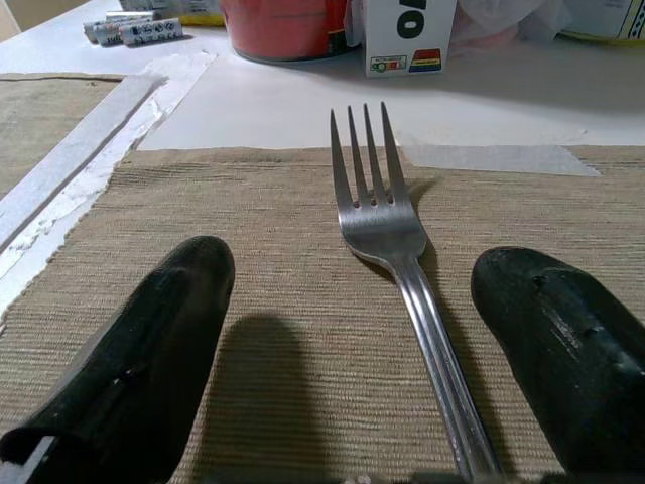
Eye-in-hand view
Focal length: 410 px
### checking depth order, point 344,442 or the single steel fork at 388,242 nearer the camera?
point 344,442

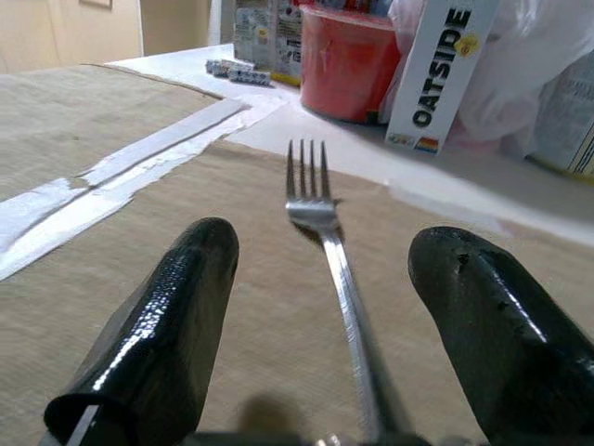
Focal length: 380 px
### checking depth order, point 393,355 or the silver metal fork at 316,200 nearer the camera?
point 393,355

